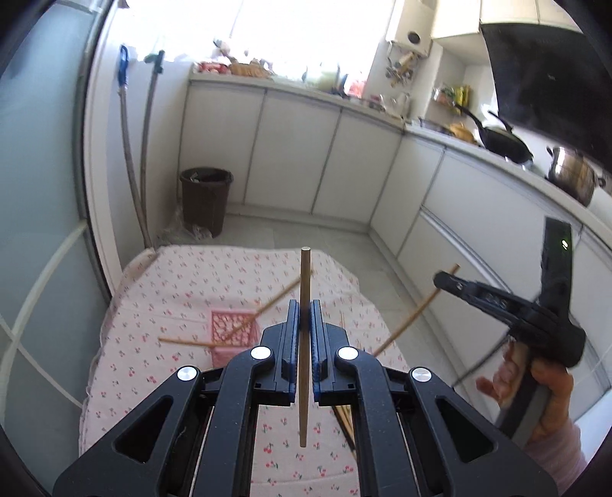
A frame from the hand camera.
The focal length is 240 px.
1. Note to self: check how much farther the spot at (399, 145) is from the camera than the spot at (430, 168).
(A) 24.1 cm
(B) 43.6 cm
(A) 24.1 cm
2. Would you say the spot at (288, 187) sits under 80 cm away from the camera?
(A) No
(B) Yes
(A) No
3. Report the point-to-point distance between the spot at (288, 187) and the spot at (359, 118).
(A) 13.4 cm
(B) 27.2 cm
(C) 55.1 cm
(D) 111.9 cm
(C) 55.1 cm
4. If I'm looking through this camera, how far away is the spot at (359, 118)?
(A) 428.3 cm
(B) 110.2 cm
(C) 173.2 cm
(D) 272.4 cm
(B) 110.2 cm
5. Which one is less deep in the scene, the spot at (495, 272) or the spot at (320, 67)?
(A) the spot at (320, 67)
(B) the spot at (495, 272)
(B) the spot at (495, 272)
